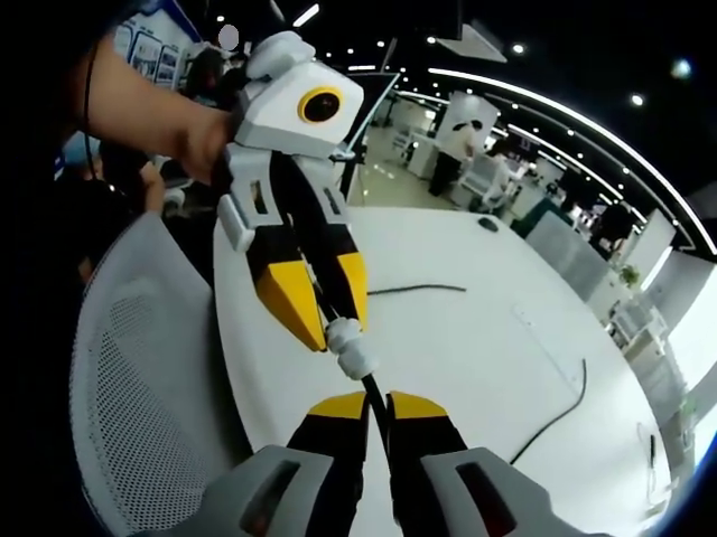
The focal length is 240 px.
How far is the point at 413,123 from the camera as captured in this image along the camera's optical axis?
15.035ft

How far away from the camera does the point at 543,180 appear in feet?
13.176

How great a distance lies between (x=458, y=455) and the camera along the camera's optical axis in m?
0.049

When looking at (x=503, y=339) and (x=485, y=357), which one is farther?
(x=503, y=339)

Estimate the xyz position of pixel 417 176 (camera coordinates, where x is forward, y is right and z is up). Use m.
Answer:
(3.866, 0.848, 1.803)

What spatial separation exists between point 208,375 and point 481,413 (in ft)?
1.250

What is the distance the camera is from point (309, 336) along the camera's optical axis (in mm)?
109

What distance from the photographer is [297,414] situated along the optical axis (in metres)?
0.230

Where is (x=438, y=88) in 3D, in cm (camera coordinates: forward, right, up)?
(413.4, 165.0, 451.5)

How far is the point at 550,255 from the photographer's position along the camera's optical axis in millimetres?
876

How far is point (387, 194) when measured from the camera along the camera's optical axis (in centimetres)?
295.0

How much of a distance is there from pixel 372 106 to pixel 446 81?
5.769 m

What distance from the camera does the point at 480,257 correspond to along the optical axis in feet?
2.135

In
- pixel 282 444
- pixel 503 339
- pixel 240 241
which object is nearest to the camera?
pixel 240 241

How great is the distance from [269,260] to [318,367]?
221 millimetres

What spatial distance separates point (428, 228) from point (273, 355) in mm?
561

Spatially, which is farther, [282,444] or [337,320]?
[282,444]
